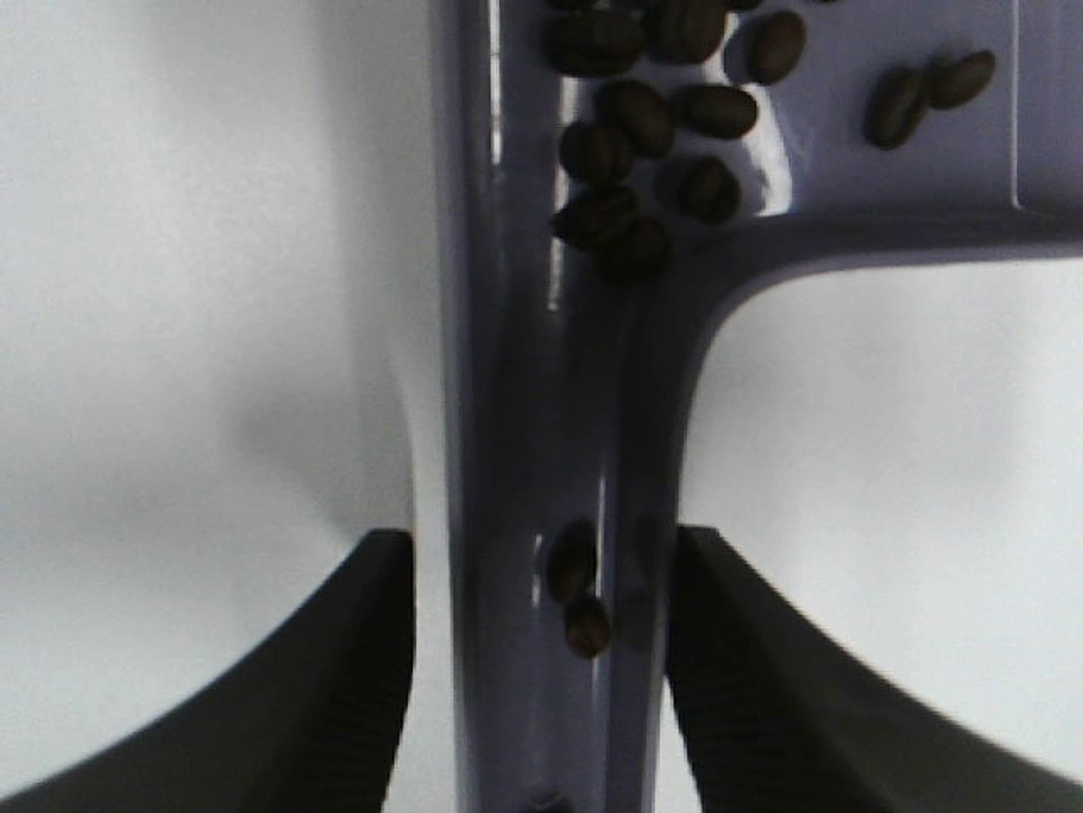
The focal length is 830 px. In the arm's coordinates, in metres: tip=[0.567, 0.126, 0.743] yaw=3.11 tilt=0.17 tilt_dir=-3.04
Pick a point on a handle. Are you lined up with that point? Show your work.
Handle: pixel (542, 424)
Going straight down, the gripper lands at: (523, 542)
Gap right in the picture ≈ 0.003 m
Gap up in the picture ≈ 0.019 m
Picture right, in the arm's axes = (cos(yaw), sin(yaw)) = (cos(3.11), sin(3.11)) = (-1.000, 0.032)
Picture up, in the arm's axes = (-sin(yaw), cos(yaw)) = (-0.032, -1.000)
Move = gap right × picture right + gap up × picture up = 0.003 × (-1.000, 0.032) + 0.019 × (-0.032, -1.000) = (-0.004, -0.019) m
Goal = tip + move = (0.567, 0.126) + (-0.004, -0.019) = (0.563, 0.107) m
Length of the move = √((-0.004)² + (-0.019)²) = 0.019 m
Lined up (within 0.02 m)? 0.019 < 0.02, so yes
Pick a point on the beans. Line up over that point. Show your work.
Beans: pixel (652, 121)
Going straight down, the gripper lands at: (523, 542)
Gap right in the picture ≈ 0.017 m
Gap up in the picture ≈ 0.064 m
Picture right, in the arm's axes = (cos(yaw), sin(yaw)) = (cos(3.11), sin(3.11)) = (-1.000, 0.032)
Picture up, in the arm's axes = (-sin(yaw), cos(yaw)) = (-0.032, -1.000)
Move = gap right × picture right + gap up × picture up = 0.017 × (-1.000, 0.032) + 0.064 × (-0.032, -1.000) = (-0.019, -0.063) m
Goal = tip + move = (0.567, 0.126) + (-0.019, -0.063) = (0.548, 0.063) m
Length of the move = √((-0.019)² + (-0.063)²) = 0.066 m
Lined up before moving (within 0.02 m)? 0.066 ≥ 0.02, so no
